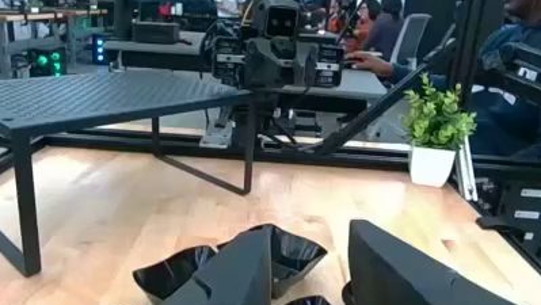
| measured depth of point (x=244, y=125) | 803 millimeters. |
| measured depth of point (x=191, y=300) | 66 millimeters. |
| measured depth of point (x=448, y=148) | 730 millimeters. |
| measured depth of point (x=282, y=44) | 610 millimeters. |
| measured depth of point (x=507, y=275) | 505 millimeters. |
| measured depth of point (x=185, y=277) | 419 millimeters. |
